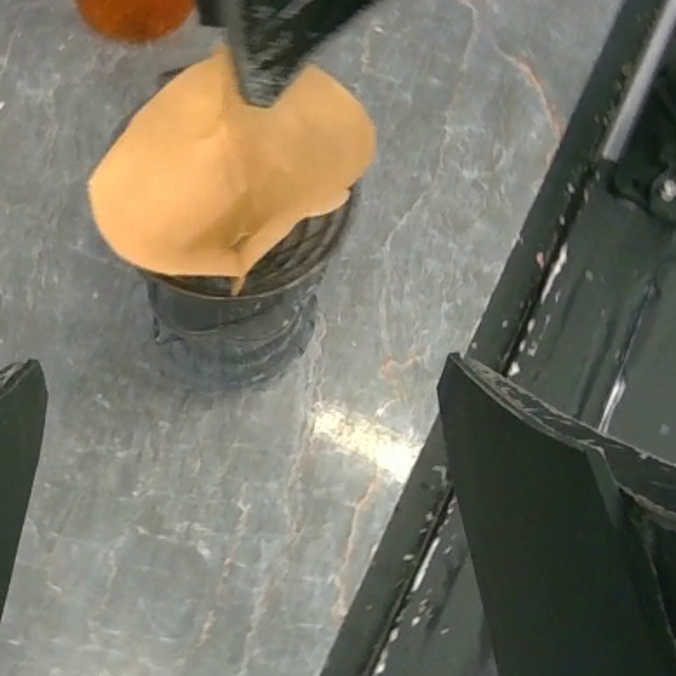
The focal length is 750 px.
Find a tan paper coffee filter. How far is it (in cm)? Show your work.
Location: (219, 171)
Edges: (119, 255), (333, 79)
Size in pixels = √((333 − 119)² + (255 − 79)²) = 277 px
Actual size ≈ 11.0 cm
Depth = focal length × actual size / size in pixels = 750 × 11.0 / 277 = 29.8 cm
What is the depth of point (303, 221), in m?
0.284
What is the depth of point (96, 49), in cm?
53.7
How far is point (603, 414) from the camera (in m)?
0.449
